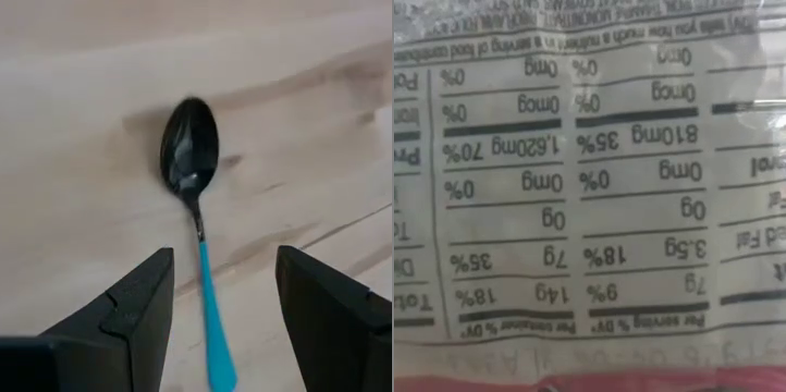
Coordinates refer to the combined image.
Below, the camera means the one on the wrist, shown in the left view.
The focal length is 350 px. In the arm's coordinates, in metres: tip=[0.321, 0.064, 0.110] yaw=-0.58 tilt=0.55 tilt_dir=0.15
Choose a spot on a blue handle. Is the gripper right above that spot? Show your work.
Blue handle: at (209, 310)
Spot straight below the gripper: (130, 231)
Error right in the picture ≈ 0.054 m
Error up in the picture ≈ -0.055 m
Picture right, in the arm's axes = (cos(yaw), sin(yaw)) = (cos(-0.58), sin(-0.58)) = (0.836, -0.548)
Picture up, in the arm's axes = (-sin(yaw), cos(yaw)) = (0.548, 0.836)
Move = error right × picture right + error up × picture up = 0.054 × (0.836, -0.548) + (-0.055) × (0.548, 0.836) = (0.015, -0.076) m
Goal = tip + move = (0.321, 0.064) + (0.015, -0.076) = (0.336, -0.012) m
Length of the move = √(0.015² + (-0.076)²) = 0.077 m
Lined up (within 0.02 m)? 0.077 ≥ 0.02, so no
